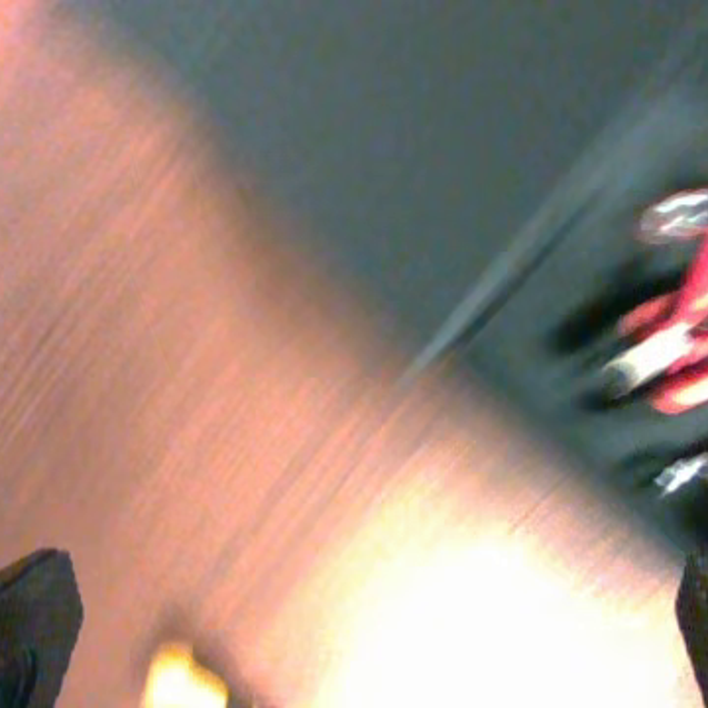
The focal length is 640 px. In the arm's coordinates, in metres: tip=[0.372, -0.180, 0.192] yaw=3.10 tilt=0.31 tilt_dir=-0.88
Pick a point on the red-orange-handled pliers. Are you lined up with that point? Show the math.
Red-orange-handled pliers: at (707, 356)
Spot straight below the gripper: (476, 332)
Error right in the image ≈ 0.094 m
Error up in the image ≈ -0.004 m
Image right, in the arm's axes = (cos(yaw), sin(yaw)) = (cos(3.10), sin(3.10)) = (-0.999, 0.042)
Image up, in the arm's axes = (-sin(yaw), cos(yaw)) = (-0.042, -0.999)
Move = error right × image right + error up × image up = 0.094 × (-0.999, 0.042) + (-0.004) × (-0.042, -0.999) = (-0.094, 0.008) m
New position = tip + move = (0.372, -0.180) + (-0.094, 0.008) = (0.278, -0.172) m
Length of the move = √((-0.094)² + 0.008²) = 0.094 m
Lined up (within 0.02 m)? 0.094 ≥ 0.02, so no
